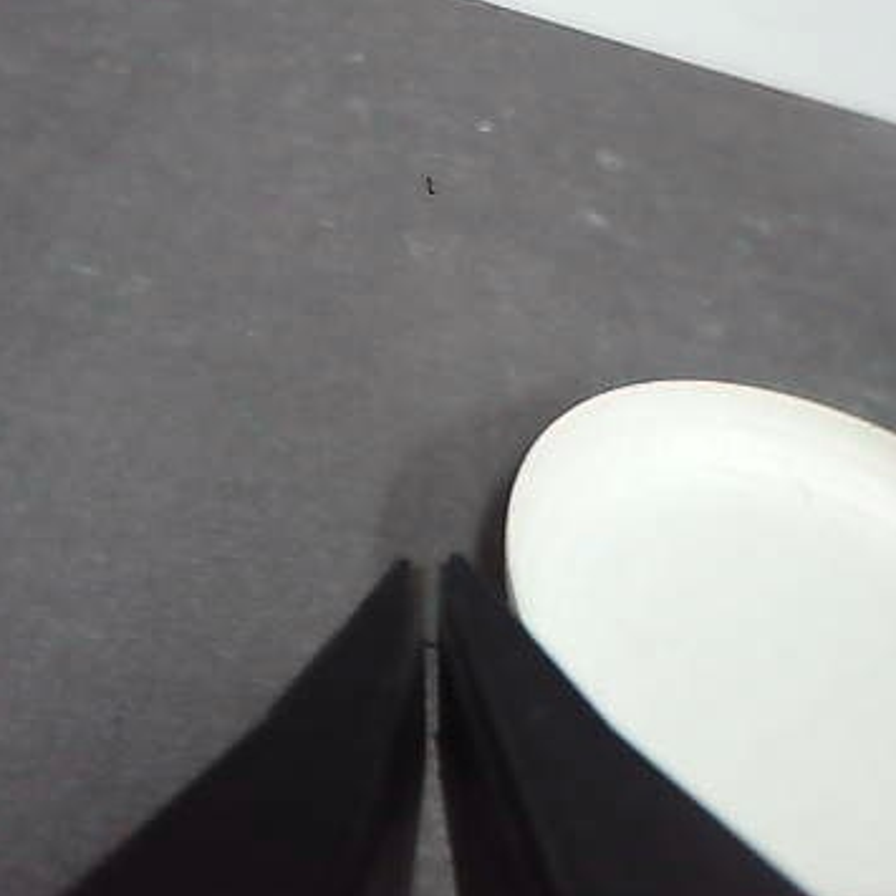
> Left or right of the gripper: the white plate at (877, 667)?
right
> How far is it, along the gripper's heading, from the fingertips to the white plate at (877, 667) in m?
0.16
> Gripper-frame vertical error to the white plate at (877, 667) in m?
down: 0.13
